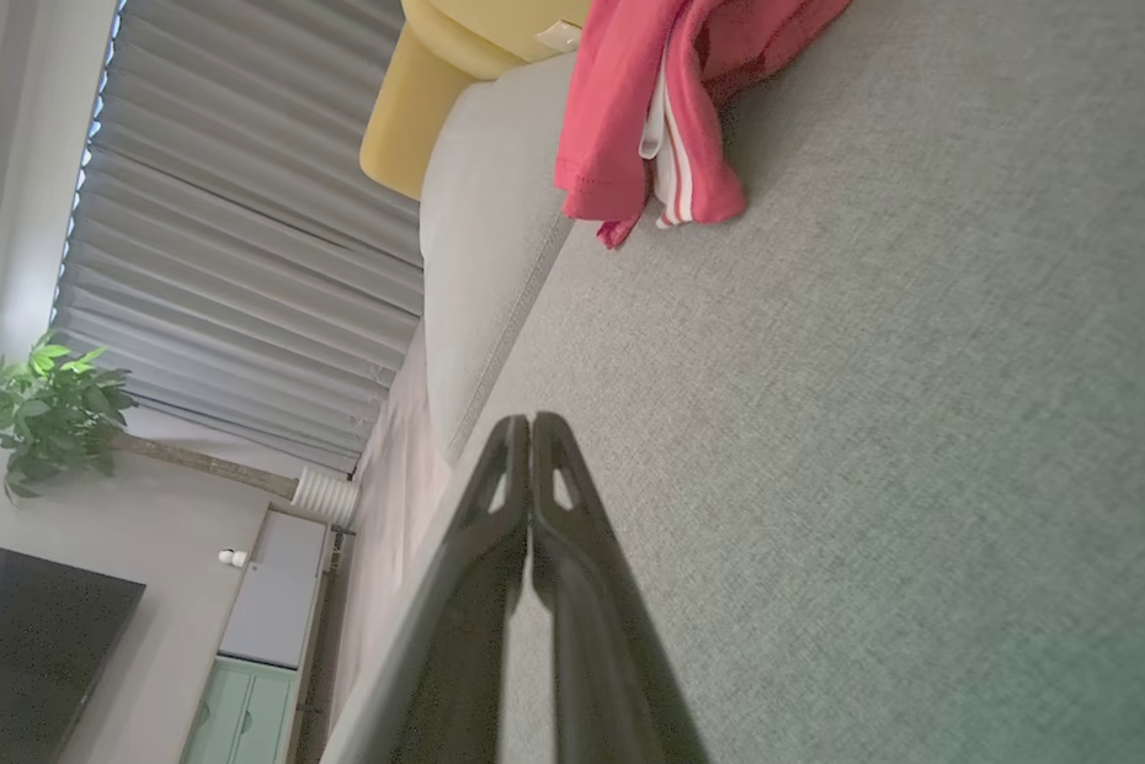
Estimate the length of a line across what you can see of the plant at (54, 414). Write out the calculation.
Actual size ≈ 79.5 cm
Edges: (29, 497), (74, 352)
Size in the image = √((74 - 29)² + (497 - 352)²) = 152 px
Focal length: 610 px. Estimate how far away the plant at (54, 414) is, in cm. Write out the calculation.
Distance from the camera = focal length · actual size / size in the image = 610 · 79.5 / 152 = 319.0 cm
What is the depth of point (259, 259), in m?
3.75
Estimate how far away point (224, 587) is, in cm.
302.3
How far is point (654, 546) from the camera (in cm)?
21.3
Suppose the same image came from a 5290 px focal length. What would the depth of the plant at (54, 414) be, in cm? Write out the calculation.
Distance from the camera = focal length · actual size / size in the image = 5290 · 79.5 / 152 = 2766.8 cm
